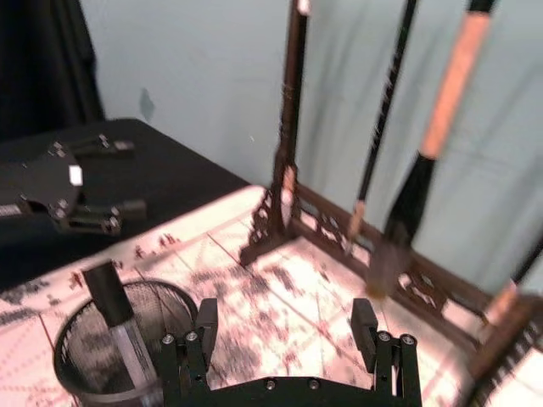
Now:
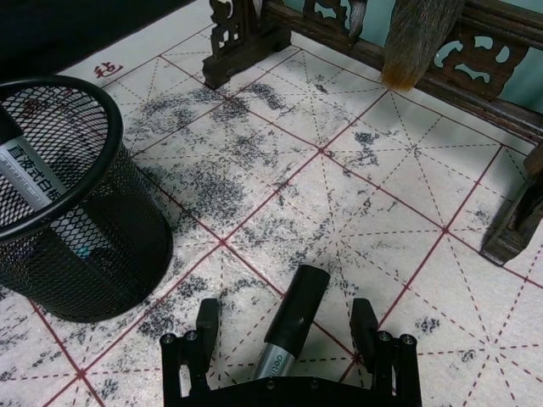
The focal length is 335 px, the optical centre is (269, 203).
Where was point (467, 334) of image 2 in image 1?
out of view
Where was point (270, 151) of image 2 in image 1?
[282, 327]
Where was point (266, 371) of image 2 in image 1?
out of view
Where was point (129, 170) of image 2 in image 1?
hidden
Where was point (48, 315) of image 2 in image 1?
out of view
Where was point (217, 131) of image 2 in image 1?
[245, 304]
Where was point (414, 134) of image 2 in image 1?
[392, 324]
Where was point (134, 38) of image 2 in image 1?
[190, 217]
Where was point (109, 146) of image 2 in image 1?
hidden
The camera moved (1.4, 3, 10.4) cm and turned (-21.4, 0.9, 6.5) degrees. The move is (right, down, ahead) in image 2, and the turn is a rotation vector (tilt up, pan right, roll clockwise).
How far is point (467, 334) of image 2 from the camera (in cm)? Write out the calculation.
In image 1: out of view, so can't triangulate
Depth ≈ 17.5 cm
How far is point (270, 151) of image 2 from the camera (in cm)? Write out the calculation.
In image 1: (282, 327)
Lens distortion: small
With the camera's turn undone = (282, 327) rotated by (21.4, -0.9, -6.5) degrees = (282, 195)
Disparity in y = 195 - 151 = 44 px
Pixels from centre = 195 - 203 = -8 px
Depth = (focal length × move down - pixels from centre × move ahead) / disparity = (335 × 3 - (-8) × 10.4) / 44 = (1005 - (-83.2)) / 44 = 1088.2 / 44 = 24.7 cm
